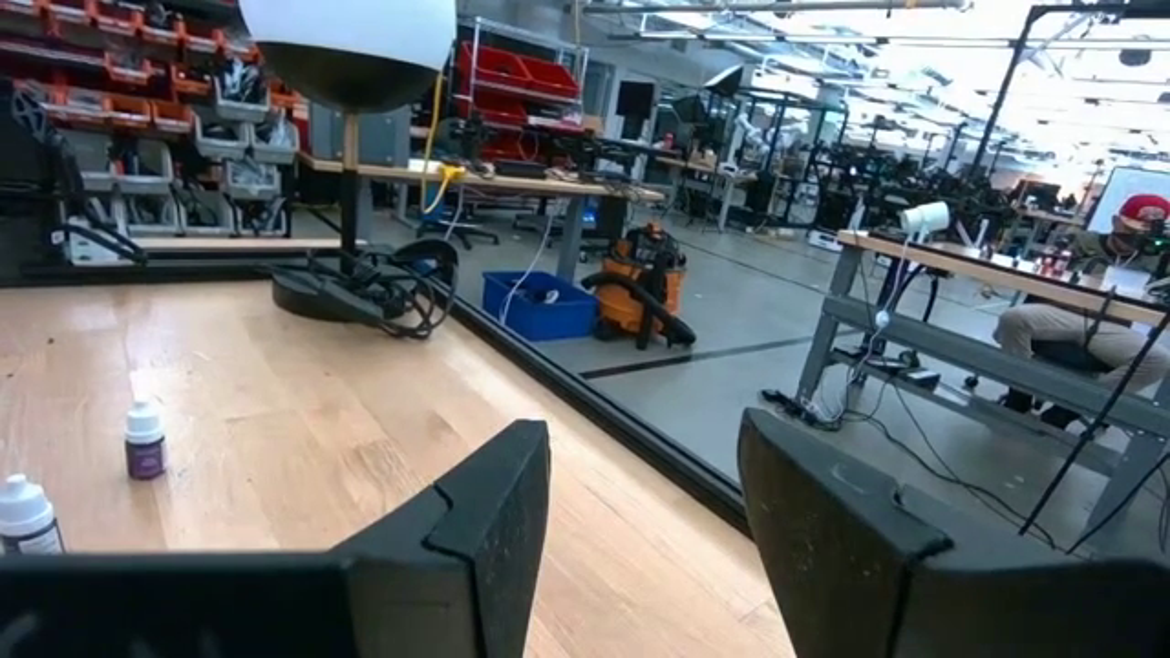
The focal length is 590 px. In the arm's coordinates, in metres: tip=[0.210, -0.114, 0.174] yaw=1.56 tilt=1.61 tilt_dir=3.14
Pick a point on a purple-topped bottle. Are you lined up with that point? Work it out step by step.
Purple-topped bottle: pixel (145, 441)
Spot straight below the gripper: below the picture
Offset right in the picture ~ -0.239 m
Offset up in the picture ~ 0.194 m
Picture right, in the arm's axes = (cos(yaw), sin(yaw)) = (cos(1.56), sin(1.56)) = (0.011, 1.000)
Picture up, in the arm's axes = (-sin(yaw), cos(yaw)) = (-1.000, 0.011)
Move = offset right * picture right + offset up * picture up = -0.239 * (0.011, 1.000) + 0.194 * (-1.000, 0.011) = (-0.197, -0.237) m
Target = tip + move = (0.210, -0.114) + (-0.197, -0.237) = (0.013, -0.351) m
Distance to move = sqrt((-0.197)**2 + (-0.237)**2) = 0.308 m
Lined up (within 0.02 m)? 0.308 >= 0.02, so no
